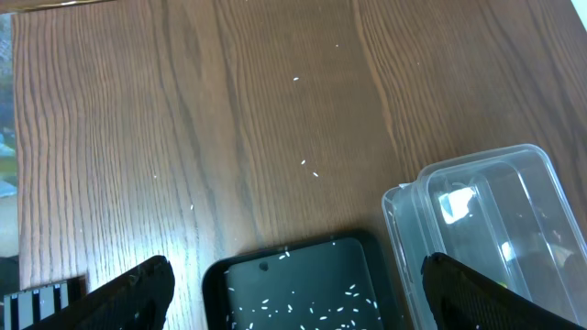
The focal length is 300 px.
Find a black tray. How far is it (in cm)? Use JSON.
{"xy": [278, 288], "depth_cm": 32.7}
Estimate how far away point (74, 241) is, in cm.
32.2
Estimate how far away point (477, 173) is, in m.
0.287
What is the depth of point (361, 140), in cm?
37.3
